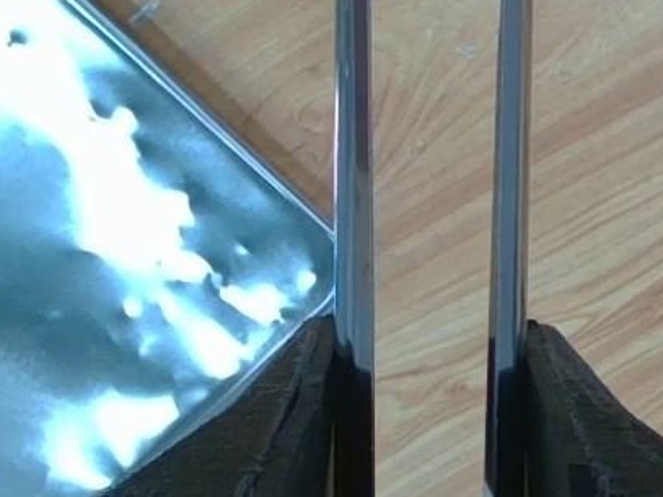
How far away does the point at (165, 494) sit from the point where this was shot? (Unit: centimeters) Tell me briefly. The point at (165, 494) is at a depth of 8.8cm.
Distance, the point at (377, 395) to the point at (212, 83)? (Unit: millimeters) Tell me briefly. The 3D distance between the point at (377, 395) and the point at (212, 83) comes to 103mm.
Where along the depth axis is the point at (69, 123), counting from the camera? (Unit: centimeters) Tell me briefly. The z-distance from the camera to the point at (69, 123) is 26.6cm.
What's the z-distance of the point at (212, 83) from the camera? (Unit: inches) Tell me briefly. The point at (212, 83) lies at roughly 10.4in from the camera.
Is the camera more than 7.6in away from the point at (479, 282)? yes
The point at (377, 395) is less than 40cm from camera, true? yes
